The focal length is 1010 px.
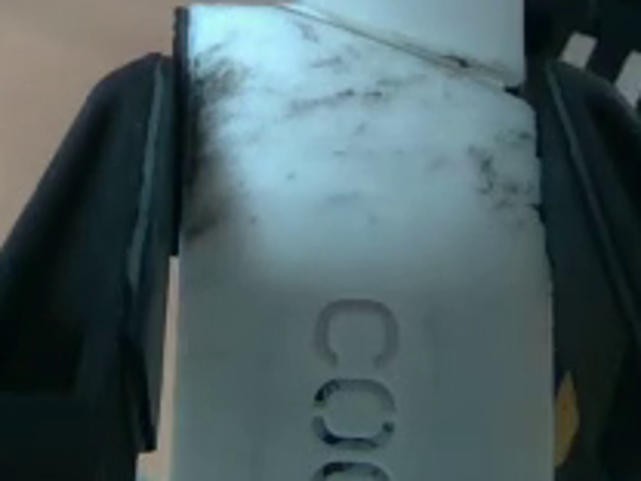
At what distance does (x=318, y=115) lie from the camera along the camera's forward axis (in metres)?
0.123

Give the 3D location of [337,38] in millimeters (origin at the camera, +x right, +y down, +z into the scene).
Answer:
(2, -26, 125)

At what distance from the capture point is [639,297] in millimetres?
95

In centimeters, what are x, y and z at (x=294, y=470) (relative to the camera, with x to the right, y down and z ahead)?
(-0.3, 2.6, 12.1)

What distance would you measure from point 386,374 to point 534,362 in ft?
0.058

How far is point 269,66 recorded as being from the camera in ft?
0.410

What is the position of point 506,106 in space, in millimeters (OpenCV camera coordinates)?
(23, -17, 125)

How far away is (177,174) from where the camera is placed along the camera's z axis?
125 millimetres

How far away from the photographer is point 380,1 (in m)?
0.125

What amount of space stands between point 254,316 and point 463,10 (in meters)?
0.046

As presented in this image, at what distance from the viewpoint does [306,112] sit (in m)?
0.123

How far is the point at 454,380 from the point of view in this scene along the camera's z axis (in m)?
0.122

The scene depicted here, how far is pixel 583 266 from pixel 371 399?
0.098 feet

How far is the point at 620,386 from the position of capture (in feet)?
0.313

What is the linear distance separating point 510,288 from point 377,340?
0.017m

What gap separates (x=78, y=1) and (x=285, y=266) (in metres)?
0.478

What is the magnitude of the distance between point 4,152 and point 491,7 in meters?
0.437

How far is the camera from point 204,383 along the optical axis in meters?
0.120
